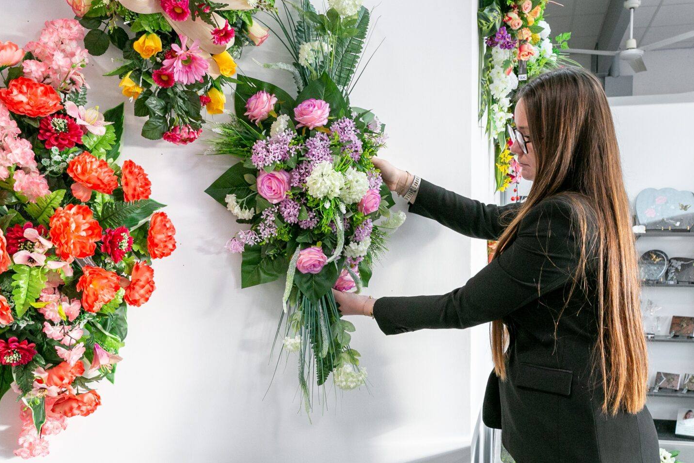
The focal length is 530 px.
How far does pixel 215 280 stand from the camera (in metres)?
1.47

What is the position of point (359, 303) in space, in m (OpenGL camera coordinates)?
(0.03, -0.20, -1.42)

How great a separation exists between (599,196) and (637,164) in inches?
164

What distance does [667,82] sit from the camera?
7.06 meters

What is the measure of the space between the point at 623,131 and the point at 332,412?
14.6ft

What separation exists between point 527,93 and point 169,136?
0.93 m

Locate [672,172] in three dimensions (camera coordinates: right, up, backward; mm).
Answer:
(2958, 533, -4786)

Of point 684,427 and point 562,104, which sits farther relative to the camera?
point 684,427

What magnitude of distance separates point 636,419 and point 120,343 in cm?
132

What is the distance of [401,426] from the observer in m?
1.58

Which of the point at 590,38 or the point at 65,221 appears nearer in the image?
the point at 65,221

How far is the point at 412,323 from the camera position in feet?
4.44

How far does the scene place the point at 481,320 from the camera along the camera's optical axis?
1.29 m

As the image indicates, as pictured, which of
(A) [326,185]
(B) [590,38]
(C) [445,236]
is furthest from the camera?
(B) [590,38]

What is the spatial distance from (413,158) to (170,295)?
0.80 meters

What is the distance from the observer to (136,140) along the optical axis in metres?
1.36

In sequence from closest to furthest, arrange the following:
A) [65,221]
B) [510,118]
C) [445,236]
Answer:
[65,221]
[445,236]
[510,118]

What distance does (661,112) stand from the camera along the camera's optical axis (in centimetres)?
479

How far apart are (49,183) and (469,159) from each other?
1104mm

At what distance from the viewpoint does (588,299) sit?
1.27 metres

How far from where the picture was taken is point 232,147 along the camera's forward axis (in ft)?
4.46

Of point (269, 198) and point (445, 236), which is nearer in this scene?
point (269, 198)

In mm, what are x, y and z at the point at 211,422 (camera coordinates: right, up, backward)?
(-389, -548, -1505)
